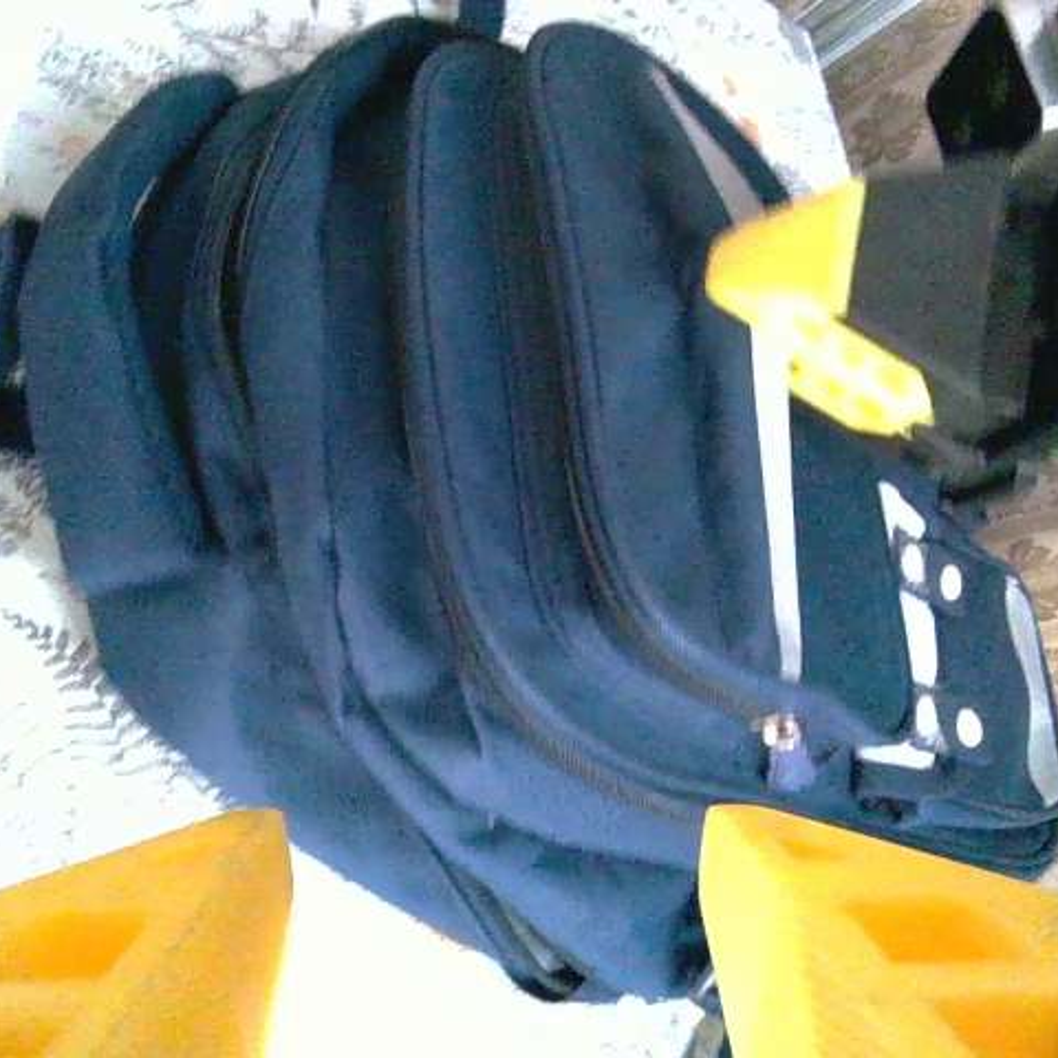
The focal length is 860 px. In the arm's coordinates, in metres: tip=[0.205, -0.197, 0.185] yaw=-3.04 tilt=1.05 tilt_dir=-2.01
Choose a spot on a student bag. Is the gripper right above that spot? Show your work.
Student bag: pixel (413, 488)
Where the gripper would land: (48, 866)
Gap right in the image ≈ 0.040 m
Gap up in the image ≈ 0.081 m
Image right, in the arm's axes = (cos(yaw), sin(yaw)) = (cos(-3.04), sin(-3.04)) = (-0.995, -0.101)
Image up, in the arm's axes = (-sin(yaw), cos(yaw)) = (0.101, -0.995)
Move = gap right × image right + gap up × image up = 0.040 × (-0.995, -0.101) + 0.081 × (0.101, -0.995) = (-0.032, -0.085) m
Goal = tip + move = (0.205, -0.197) + (-0.032, -0.085) = (0.173, -0.282) m
Length of the move = √((-0.032)² + (-0.085)²) = 0.091 m
Lined up (within 0.02 m)? 0.091 ≥ 0.02, so no
